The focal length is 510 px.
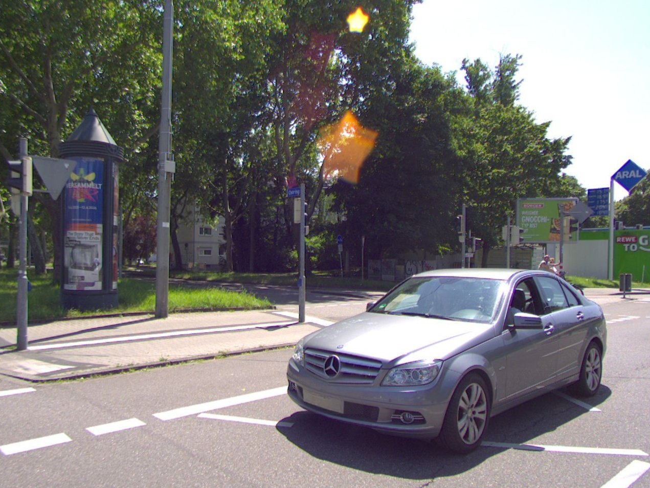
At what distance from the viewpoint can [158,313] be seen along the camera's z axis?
41.6 ft

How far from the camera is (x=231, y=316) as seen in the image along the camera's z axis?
528 inches

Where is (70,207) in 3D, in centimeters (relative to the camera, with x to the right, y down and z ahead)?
(-673, -94, 1280)

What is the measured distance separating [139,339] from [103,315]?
343cm

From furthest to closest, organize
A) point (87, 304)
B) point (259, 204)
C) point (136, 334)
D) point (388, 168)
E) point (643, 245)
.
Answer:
point (259, 204)
point (643, 245)
point (388, 168)
point (87, 304)
point (136, 334)

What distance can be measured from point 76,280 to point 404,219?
2271cm

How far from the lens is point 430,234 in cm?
3222

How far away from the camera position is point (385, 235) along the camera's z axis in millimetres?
31584

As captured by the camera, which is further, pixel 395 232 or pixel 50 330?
pixel 395 232

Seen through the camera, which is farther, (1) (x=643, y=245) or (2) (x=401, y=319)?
(1) (x=643, y=245)

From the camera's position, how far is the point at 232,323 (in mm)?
11942

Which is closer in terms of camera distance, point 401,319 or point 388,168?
point 401,319

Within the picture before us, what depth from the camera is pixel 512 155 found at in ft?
110

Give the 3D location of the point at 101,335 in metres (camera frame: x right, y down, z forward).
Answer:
(-4.48, 1.75, 9.68)

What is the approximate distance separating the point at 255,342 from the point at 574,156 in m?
32.1

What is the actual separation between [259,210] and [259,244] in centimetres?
406

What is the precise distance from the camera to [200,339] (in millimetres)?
9567

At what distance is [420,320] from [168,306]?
407 inches

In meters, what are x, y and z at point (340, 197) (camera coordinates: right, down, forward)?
(0.97, -3.05, 35.36)

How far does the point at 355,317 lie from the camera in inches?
214

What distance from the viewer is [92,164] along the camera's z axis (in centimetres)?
1287

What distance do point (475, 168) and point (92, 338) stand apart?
30409 mm

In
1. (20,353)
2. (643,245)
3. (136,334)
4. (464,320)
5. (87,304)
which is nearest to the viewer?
(464,320)
